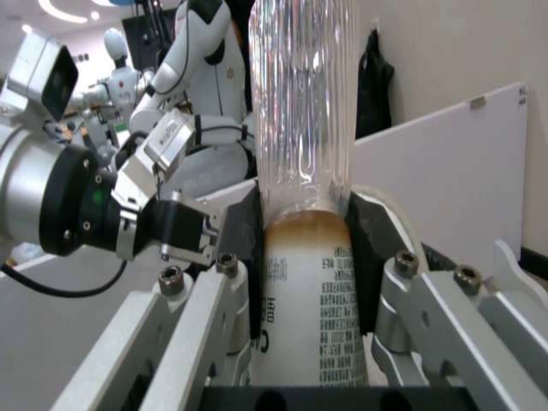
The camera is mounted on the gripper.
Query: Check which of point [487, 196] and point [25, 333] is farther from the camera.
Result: Point [487, 196]
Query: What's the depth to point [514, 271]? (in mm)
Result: 742 mm
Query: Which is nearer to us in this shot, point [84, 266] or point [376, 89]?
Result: Point [84, 266]
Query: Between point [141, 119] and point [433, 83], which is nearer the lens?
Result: Point [141, 119]
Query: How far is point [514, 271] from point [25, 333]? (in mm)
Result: 1104 mm
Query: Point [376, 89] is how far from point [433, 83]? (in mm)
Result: 260 mm
